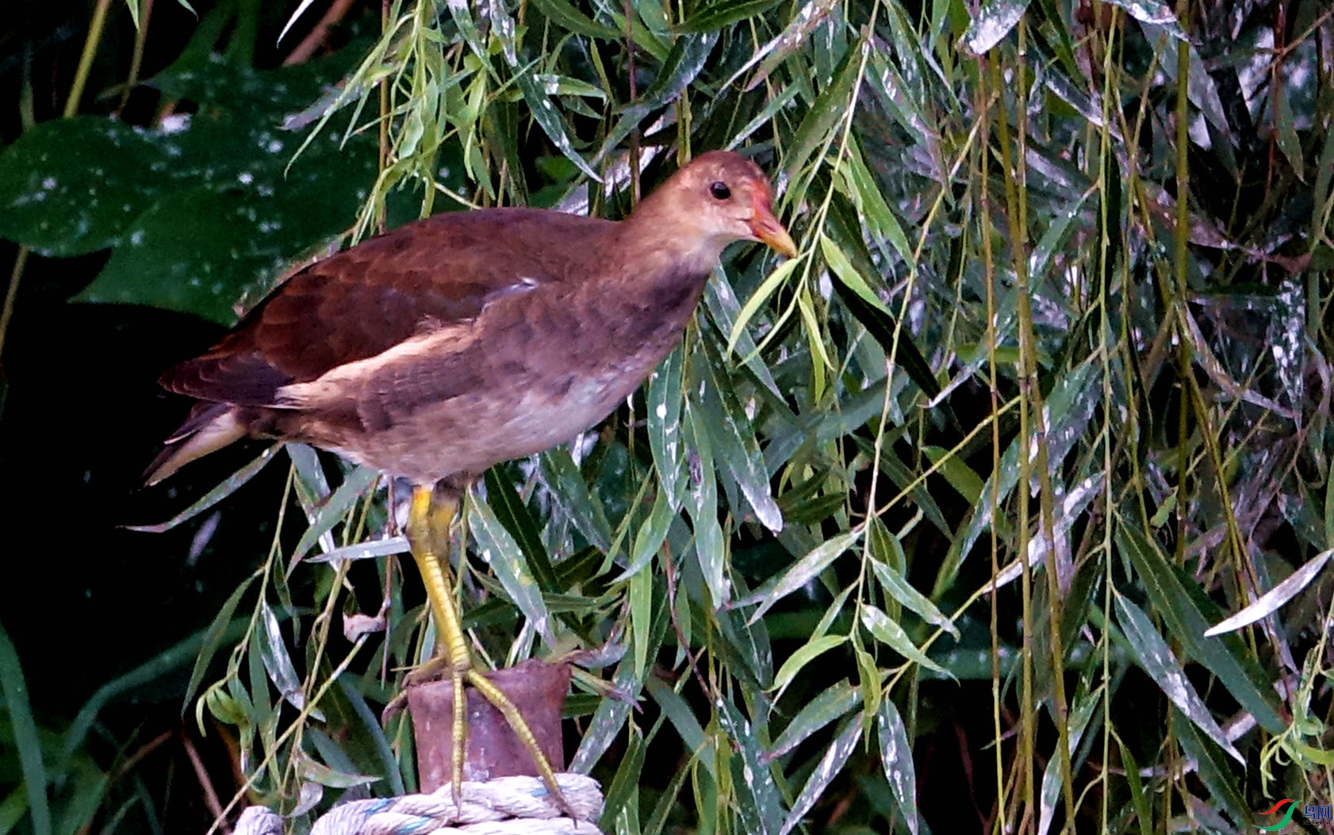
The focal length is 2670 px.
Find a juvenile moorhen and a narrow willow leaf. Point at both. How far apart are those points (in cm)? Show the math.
Juvenile moorhen: at (469, 348), depth ≈ 106.9 cm
Narrow willow leaf: at (1194, 626), depth ≈ 108.2 cm
Difference in the image plane ≈ 31.4 cm
Depth difference = 108.2 - 106.9 = 1.3 cm
Straight-line distance = sqrt(difference in the image plane^2 + depth difference^2) = sqrt(31.4^2 + 1.3^2) = 31.4 cm
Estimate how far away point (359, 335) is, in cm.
110.2
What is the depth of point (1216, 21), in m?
1.312
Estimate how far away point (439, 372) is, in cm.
107.1
